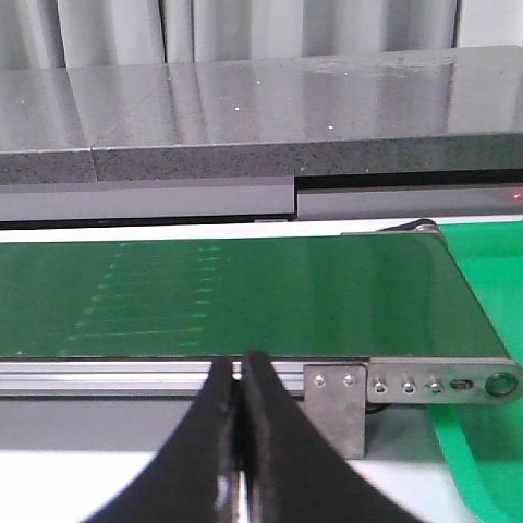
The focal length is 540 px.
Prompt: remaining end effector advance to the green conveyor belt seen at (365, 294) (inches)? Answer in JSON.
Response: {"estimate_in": 8.5}

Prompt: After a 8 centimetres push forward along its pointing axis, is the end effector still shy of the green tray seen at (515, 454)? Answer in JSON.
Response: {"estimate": true}

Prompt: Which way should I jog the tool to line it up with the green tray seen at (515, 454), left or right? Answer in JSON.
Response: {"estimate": "right"}

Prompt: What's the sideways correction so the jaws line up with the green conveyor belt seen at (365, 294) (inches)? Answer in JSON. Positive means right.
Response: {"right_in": 3.1}

